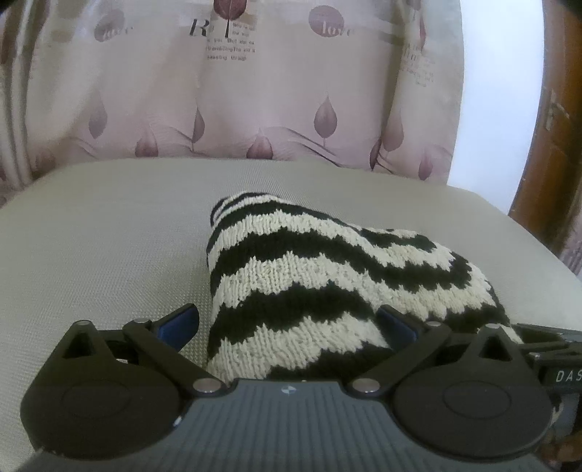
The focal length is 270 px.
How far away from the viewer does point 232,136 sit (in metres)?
0.52

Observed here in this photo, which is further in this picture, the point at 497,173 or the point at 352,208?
the point at 497,173

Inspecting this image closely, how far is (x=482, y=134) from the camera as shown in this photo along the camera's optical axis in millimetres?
597

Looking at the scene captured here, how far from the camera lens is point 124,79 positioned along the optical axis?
42.0 centimetres

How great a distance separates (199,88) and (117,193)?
0.826 feet

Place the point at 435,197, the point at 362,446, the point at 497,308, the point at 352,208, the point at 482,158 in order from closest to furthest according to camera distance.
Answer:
the point at 362,446
the point at 497,308
the point at 352,208
the point at 435,197
the point at 482,158

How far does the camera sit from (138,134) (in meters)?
0.49

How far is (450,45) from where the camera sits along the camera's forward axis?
16.96 inches

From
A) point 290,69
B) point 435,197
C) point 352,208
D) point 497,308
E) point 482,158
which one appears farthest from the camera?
point 482,158

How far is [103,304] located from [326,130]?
536mm

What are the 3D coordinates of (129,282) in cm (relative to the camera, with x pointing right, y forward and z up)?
(-14.2, 21.5, -3.4)

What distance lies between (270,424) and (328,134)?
1.954 feet

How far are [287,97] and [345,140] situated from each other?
6.58 inches

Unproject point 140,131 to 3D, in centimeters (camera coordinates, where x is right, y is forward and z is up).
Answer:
(-31.6, 49.2, 24.7)

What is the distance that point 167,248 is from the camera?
0.866ft

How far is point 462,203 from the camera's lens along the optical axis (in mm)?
552

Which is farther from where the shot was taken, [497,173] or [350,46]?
[497,173]

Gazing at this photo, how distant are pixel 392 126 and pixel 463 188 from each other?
0.36m

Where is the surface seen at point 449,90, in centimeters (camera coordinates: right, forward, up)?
(40.6, 50.2, 38.5)

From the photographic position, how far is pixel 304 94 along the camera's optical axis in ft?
1.65

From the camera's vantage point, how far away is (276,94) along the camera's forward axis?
0.49 metres

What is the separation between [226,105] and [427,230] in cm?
42.8

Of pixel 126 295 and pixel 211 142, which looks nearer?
pixel 126 295
